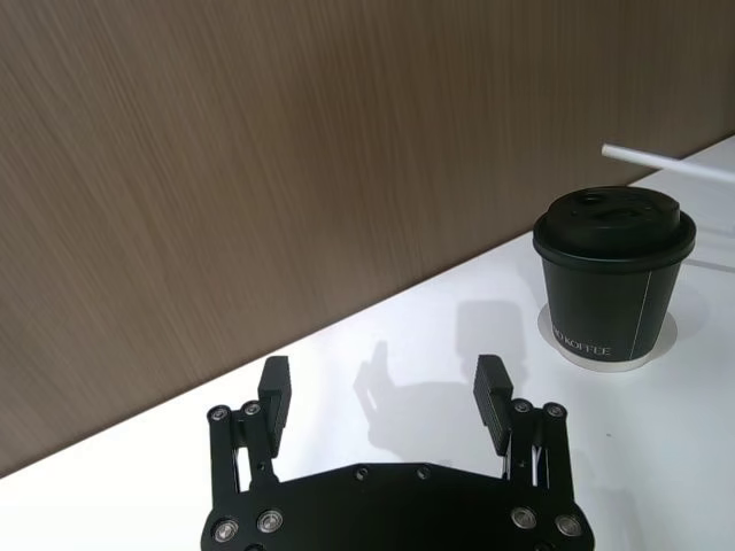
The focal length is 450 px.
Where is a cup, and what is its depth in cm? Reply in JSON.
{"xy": [613, 246], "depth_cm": 23.9}
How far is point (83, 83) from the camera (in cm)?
27.0
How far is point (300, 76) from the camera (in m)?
0.325
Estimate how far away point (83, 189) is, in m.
0.291
